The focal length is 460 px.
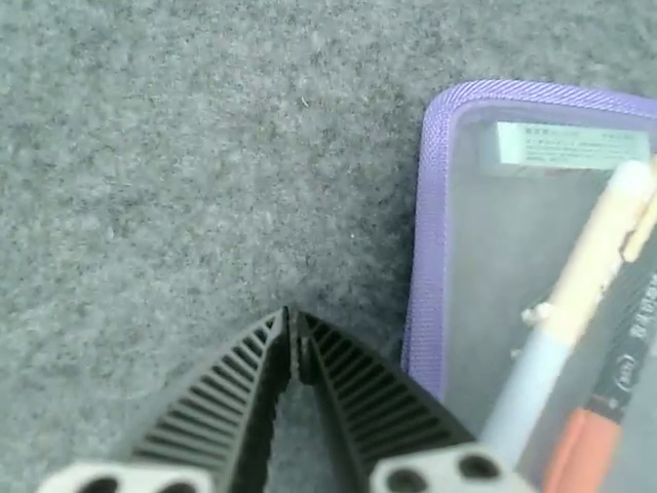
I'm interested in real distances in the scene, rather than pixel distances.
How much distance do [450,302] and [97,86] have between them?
147 millimetres

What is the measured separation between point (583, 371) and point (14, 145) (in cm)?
20.9

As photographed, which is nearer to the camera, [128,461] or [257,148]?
[128,461]

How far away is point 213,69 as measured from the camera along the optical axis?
17.4 centimetres

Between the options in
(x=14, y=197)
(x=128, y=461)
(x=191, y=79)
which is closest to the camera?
(x=128, y=461)

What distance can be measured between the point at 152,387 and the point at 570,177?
6.64 inches

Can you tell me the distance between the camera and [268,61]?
179 millimetres

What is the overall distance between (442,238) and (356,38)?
91mm

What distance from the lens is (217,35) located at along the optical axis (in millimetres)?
179

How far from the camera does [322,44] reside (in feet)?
0.606

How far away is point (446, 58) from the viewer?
0.629 feet

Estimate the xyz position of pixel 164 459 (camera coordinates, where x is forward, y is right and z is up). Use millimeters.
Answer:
(78, -27, -35)

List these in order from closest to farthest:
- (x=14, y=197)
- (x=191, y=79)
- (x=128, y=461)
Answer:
(x=128, y=461) < (x=14, y=197) < (x=191, y=79)

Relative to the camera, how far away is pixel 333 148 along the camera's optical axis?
173mm

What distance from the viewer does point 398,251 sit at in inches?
6.56

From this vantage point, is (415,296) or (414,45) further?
(414,45)

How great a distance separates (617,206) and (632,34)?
10.2cm

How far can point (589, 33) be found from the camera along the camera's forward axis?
0.677 ft

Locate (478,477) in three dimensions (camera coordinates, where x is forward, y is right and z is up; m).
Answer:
(0.074, 0.024, -0.037)

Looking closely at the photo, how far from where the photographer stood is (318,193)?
0.551ft

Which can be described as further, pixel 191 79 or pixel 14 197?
pixel 191 79

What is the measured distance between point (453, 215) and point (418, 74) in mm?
61

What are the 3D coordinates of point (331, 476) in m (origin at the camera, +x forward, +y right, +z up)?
(0.142, 0.001, -0.070)
